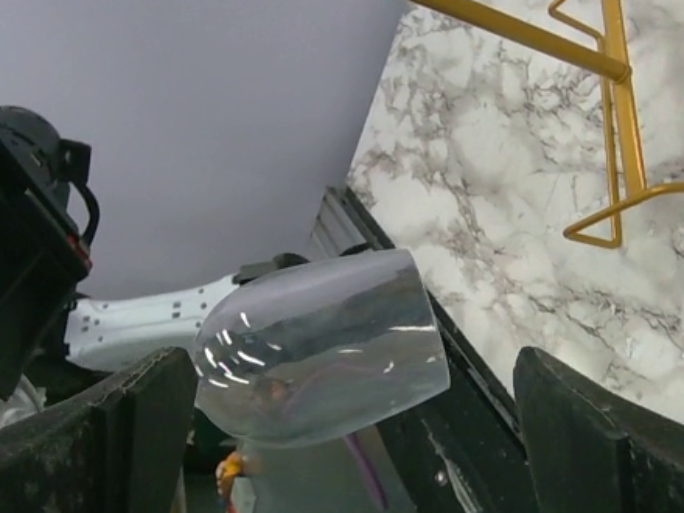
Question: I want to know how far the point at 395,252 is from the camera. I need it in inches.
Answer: 9.5 in

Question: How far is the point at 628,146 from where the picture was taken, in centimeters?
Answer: 30.3 cm

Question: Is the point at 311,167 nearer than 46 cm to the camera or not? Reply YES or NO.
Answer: NO

